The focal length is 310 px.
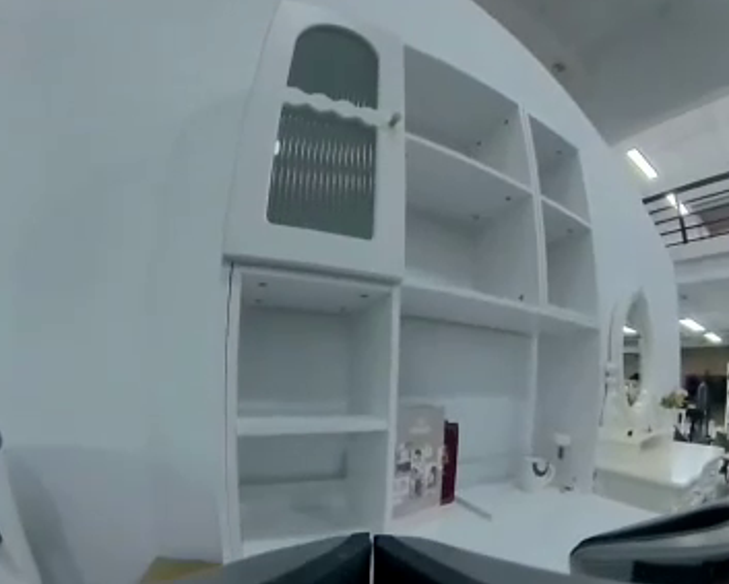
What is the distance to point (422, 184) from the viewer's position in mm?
822

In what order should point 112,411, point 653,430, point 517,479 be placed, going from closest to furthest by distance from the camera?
1. point 112,411
2. point 517,479
3. point 653,430

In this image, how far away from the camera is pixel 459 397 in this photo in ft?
2.849

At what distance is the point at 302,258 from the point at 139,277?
1.447ft

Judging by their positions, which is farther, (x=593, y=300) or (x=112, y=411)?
(x=593, y=300)

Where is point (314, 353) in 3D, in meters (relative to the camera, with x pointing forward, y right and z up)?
(0.734, -0.120, -0.146)

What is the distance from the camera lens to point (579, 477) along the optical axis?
2.440 ft

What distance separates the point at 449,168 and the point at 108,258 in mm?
819

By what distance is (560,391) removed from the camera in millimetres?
906

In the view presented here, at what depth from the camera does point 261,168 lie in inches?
20.29

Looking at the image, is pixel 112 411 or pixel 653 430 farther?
pixel 653 430

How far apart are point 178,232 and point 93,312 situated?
0.269 m

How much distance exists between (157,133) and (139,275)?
0.390 m

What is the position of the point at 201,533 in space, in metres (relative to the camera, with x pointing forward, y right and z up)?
(0.540, -0.400, -0.545)

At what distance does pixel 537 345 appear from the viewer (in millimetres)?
1033

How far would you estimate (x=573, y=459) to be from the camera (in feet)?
2.573

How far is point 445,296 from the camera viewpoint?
0.645 metres

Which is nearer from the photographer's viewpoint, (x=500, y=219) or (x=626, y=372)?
(x=500, y=219)

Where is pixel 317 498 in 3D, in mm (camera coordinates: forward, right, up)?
(629, -119, -486)

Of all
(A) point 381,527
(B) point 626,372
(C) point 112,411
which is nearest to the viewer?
(A) point 381,527

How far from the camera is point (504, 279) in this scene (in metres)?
0.847

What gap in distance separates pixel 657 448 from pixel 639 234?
1315 millimetres

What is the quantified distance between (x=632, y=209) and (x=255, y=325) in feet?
7.533
